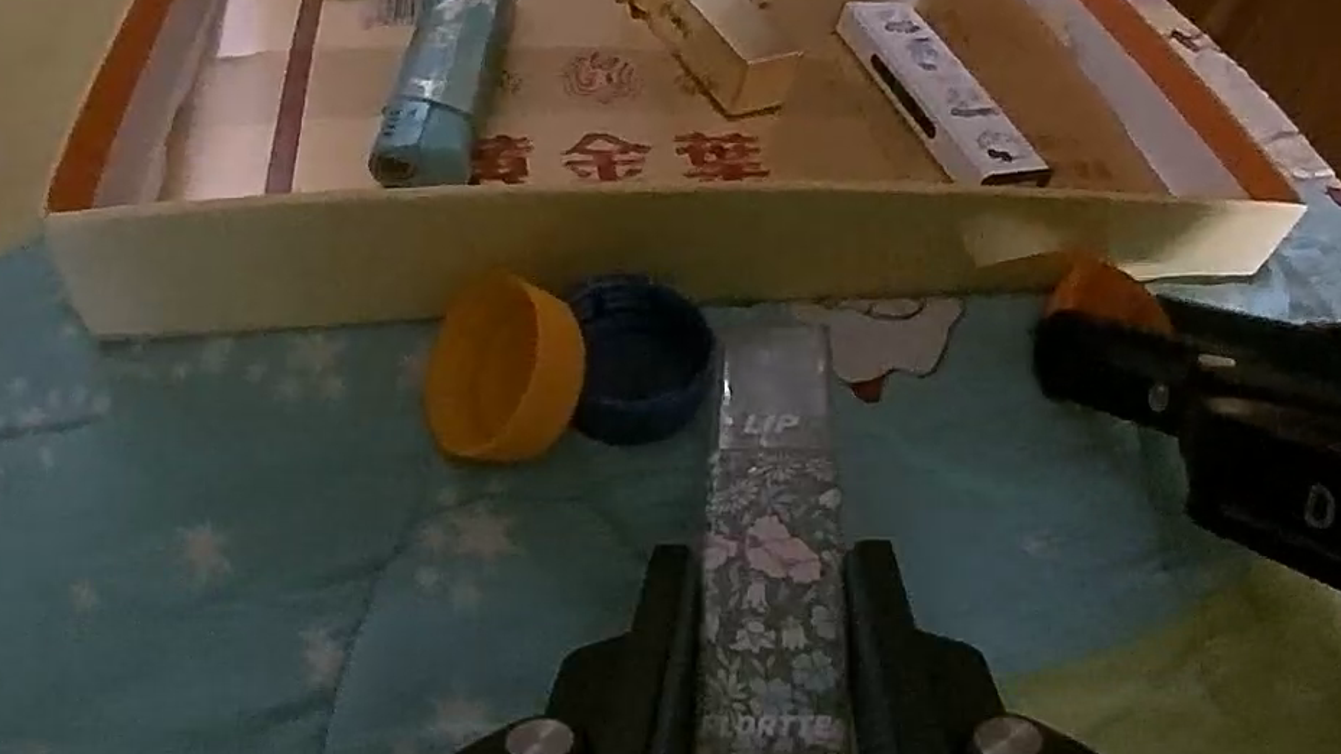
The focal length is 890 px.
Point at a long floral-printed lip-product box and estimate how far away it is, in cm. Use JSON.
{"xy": [777, 488], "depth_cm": 12.4}
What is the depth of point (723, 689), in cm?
10.3
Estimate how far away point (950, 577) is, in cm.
15.2
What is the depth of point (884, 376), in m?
0.178
